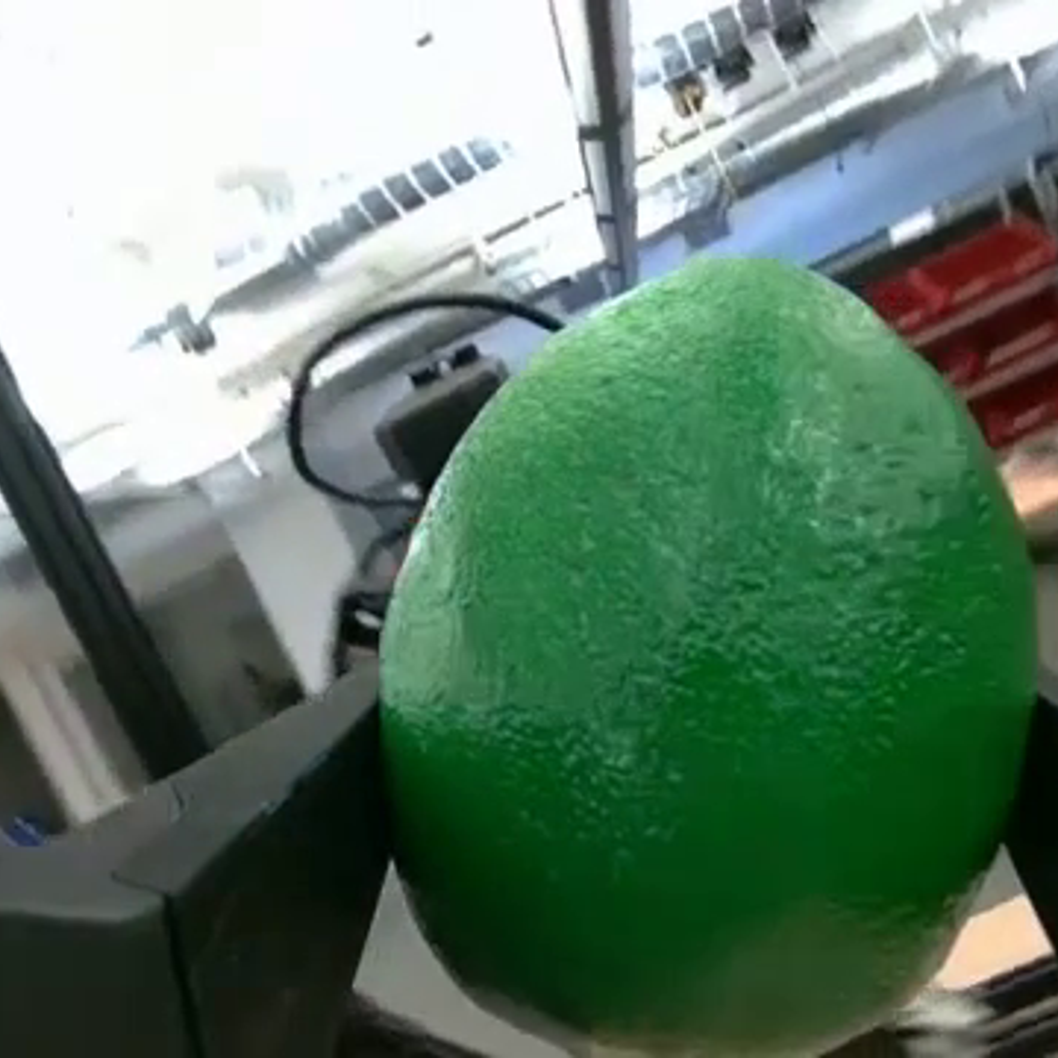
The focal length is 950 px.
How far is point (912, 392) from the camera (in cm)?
8.6
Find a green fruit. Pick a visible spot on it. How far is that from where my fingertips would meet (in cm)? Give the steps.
Where the fingertips would meet: pixel (686, 696), depth ≈ 10.9 cm
Green fruit: pixel (712, 630), depth ≈ 7.7 cm
Forward = object depth − fingertip depth = 7.7 − 10.9 = -3.2 cm
Right of the fingertips ≈ -0.1 cm
Down from the fingertips ≈ -1.1 cm
Straight-line distance = √(forward² + right² + down²) = √((-3.2)² + (-0.1)² + (-1.1)²) = 3.4 cm
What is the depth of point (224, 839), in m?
0.066
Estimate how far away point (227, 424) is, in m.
4.792
